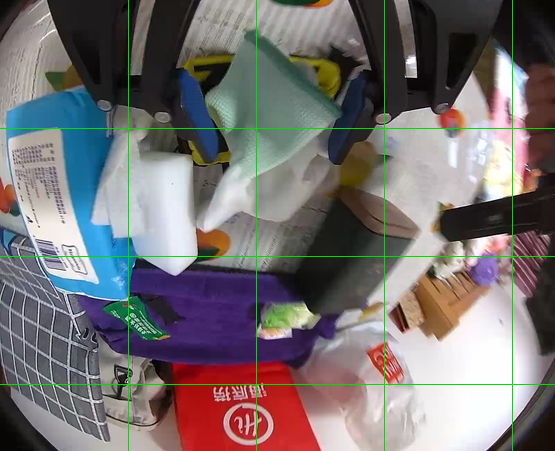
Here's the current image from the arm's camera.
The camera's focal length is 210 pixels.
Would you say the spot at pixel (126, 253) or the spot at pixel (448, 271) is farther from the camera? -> The spot at pixel (448, 271)
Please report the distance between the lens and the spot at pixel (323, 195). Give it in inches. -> 7.7 inches
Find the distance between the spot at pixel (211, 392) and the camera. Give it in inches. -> 9.9 inches
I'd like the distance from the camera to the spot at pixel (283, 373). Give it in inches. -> 13.2 inches
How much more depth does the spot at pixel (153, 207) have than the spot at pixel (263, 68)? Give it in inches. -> 1.1 inches
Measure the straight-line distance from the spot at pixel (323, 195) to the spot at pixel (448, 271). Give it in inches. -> 48.4 inches
